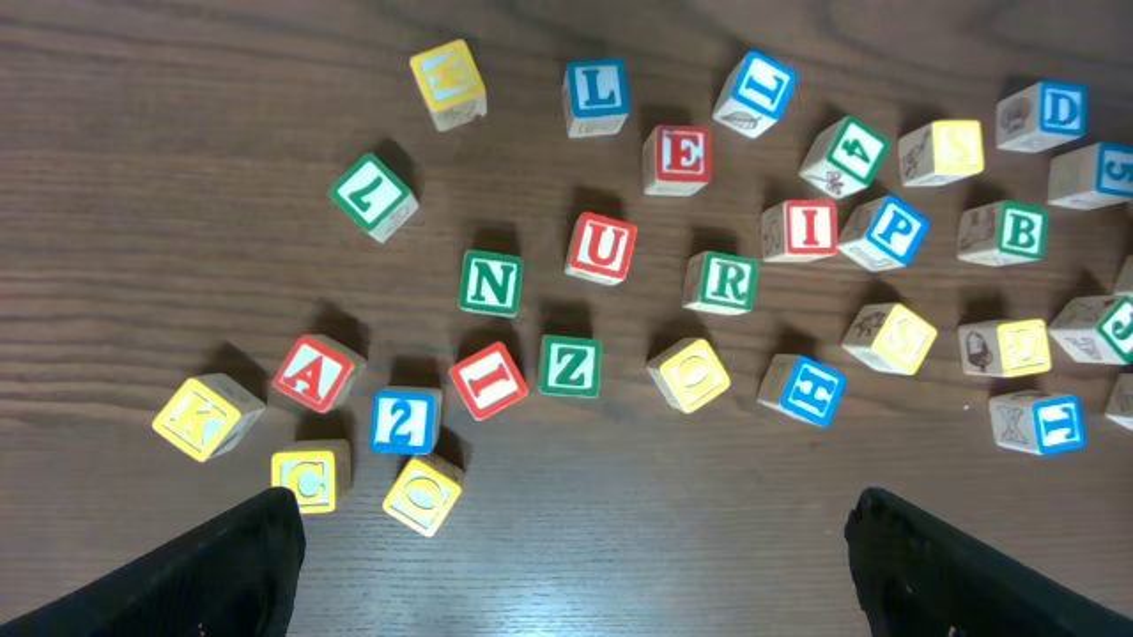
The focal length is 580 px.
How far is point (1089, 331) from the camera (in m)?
0.333
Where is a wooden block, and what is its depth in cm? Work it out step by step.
Pixel: (753, 99)
Edges: (726, 81), (784, 110)
Apparent span = √((784 − 726)² + (110 − 81)²) = 65 px
Real span ≈ 3.6 cm
Distance from the camera = focal length × real span / apparent span = 580 × 3.6 / 65 = 32.1 cm
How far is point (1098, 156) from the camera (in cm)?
33.2
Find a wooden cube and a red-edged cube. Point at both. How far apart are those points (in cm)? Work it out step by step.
Wooden cube: at (685, 368), depth ≈ 30.0 cm
Red-edged cube: at (485, 374), depth ≈ 28.8 cm
Gap in the image plane ≈ 10.2 cm
Depth gap = 30.0 − 28.8 = 1.2 cm
Total distance = √(gap in the image plane² + depth gap²) = √(10.2² + 1.2²) = 10.3 cm
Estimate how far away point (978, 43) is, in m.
0.359
